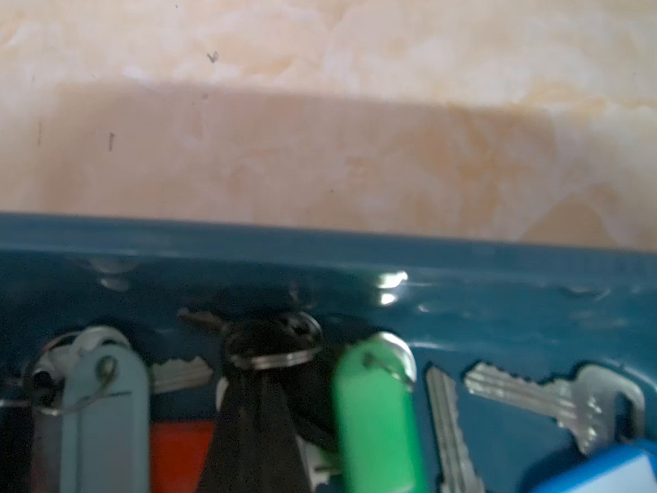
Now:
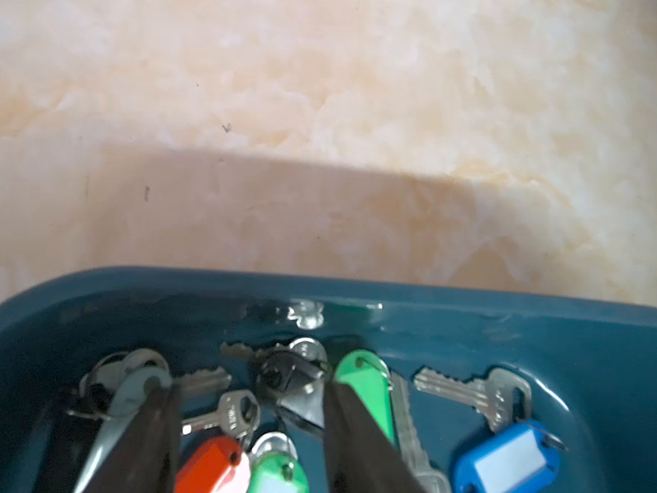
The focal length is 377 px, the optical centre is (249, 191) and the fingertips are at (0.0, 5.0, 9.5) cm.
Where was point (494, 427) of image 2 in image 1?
[586, 448]
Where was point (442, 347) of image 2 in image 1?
[507, 335]
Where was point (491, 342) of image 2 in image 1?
[583, 330]
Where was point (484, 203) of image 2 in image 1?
[570, 140]
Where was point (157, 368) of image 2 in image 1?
[115, 351]
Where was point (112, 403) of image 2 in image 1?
[60, 396]
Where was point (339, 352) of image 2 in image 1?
[351, 339]
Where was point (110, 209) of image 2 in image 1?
[66, 161]
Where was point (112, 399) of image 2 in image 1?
[60, 391]
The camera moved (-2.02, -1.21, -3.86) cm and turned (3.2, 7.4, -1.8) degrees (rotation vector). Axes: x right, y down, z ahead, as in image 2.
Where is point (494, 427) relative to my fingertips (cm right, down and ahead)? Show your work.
Match in image 1: (586, 448)
Lens distortion: small, but non-square pixels can throw off triangulation
Depth by eye ≈ 15.5 cm
Right of the camera ≈ 10.1 cm
Down from the camera ≈ 9.1 cm
Offset = (right, down, depth) − fingertips = (10.1, 9.1, 15.5) − (0.0, 5.0, 9.5) = (10.1, 4.1, 6.0) cm
Between the fingers? no
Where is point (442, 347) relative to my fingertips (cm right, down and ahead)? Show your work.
Match in image 1: (507, 335)
Lens distortion: small
With the camera's turn undone = (507, 335) rotated by (-3.2, -7.4, 1.8) degrees = (441, 355)
Disparity in y = 355 − 347 = 8 px, too small to triangulate
Depth by eye ≈ 15.7 cm
Right of the camera ≈ 8.0 cm
Down from the camera ≈ 6.1 cm
Offset = (right, down, depth) − fingertips = (8.0, 6.1, 15.7) − (0.0, 5.0, 9.5) = (8.0, 1.1, 6.2) cm
Between the fingers? no
